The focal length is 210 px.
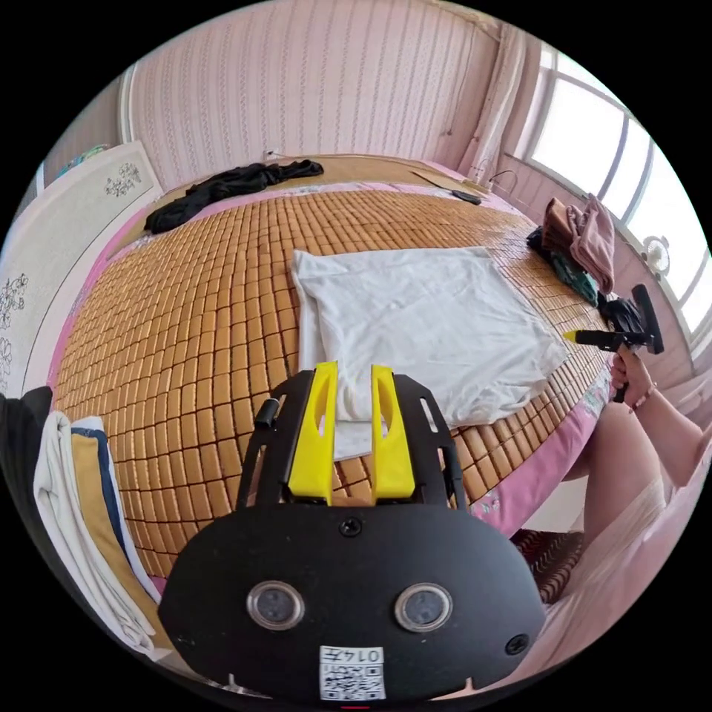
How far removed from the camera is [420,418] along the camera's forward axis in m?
0.09

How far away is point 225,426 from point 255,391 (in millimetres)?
52

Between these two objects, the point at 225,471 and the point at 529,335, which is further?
the point at 529,335

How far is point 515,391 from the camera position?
24.6 centimetres

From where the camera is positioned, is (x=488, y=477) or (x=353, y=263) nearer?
(x=488, y=477)

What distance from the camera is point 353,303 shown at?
29.0 cm

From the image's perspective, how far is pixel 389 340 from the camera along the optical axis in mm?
263

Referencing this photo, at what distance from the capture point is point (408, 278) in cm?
33.4

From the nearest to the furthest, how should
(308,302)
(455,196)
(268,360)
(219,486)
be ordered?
(219,486) → (268,360) → (308,302) → (455,196)

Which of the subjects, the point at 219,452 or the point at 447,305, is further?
the point at 447,305

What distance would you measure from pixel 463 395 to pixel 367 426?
0.12m

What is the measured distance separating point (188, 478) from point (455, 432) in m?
0.30

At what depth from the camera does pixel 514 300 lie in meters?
0.35

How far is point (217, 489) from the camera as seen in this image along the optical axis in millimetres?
159

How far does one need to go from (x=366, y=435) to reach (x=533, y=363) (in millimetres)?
300

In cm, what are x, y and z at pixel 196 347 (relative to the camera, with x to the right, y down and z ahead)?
(-22.0, -2.2, 23.3)

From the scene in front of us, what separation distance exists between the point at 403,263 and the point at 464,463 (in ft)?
1.10

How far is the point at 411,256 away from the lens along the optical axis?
373 mm

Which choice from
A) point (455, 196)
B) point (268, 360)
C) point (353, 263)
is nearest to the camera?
point (268, 360)

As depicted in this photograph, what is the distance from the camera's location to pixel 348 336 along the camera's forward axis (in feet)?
0.85

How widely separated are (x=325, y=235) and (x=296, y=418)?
42.3 centimetres

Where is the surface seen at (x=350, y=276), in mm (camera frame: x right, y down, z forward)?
(-13, -141, 320)

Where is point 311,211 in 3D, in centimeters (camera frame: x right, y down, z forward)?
(-12.4, -40.3, 45.9)
